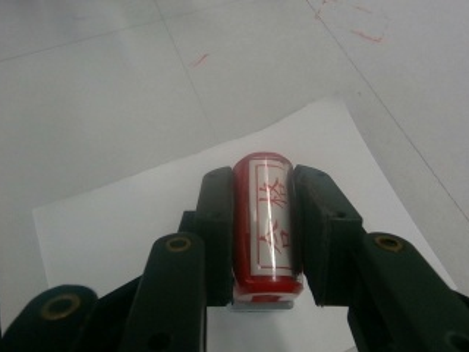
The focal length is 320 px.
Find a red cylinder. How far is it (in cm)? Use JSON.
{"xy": [267, 283], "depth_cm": 8.5}
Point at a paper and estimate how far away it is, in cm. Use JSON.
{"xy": [100, 228], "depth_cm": 13.7}
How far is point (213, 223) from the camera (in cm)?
7.7
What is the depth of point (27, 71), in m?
0.175
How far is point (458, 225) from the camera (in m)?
0.143
